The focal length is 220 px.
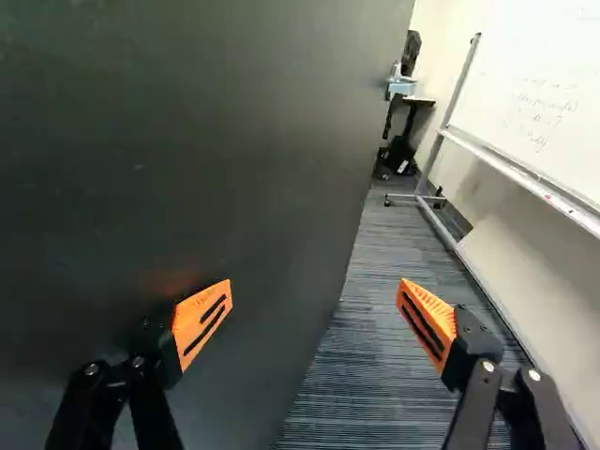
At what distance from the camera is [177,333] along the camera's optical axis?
121 mm

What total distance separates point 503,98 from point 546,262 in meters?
0.858

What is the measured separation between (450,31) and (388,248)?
2283 mm

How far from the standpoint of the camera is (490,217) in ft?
4.484

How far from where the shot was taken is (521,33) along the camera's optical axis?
1.058 meters

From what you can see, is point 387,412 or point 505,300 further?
point 505,300

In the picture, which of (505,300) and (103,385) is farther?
(505,300)

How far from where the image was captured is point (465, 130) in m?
1.435

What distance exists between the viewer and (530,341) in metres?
1.005

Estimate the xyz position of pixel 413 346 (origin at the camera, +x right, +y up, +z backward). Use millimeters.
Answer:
(497, -527, -1041)

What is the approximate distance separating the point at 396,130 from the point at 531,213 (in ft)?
7.243

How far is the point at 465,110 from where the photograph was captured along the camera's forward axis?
4.760ft

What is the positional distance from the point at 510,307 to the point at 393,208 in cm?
111.2

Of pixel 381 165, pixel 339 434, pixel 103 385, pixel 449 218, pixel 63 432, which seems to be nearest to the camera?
pixel 63 432

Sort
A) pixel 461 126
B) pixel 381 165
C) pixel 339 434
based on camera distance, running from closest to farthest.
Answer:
pixel 339 434, pixel 461 126, pixel 381 165

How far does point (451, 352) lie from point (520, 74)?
5.203 ft

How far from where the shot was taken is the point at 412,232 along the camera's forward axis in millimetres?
1747

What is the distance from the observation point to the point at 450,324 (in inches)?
4.88

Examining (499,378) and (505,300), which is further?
(505,300)

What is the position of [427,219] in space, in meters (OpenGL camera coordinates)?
(1.017, 0.122, -1.905)

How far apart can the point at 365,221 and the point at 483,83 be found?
1106 millimetres

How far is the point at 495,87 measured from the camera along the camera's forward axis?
1.211 meters

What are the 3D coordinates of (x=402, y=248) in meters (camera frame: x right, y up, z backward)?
(0.674, -0.105, -1.587)
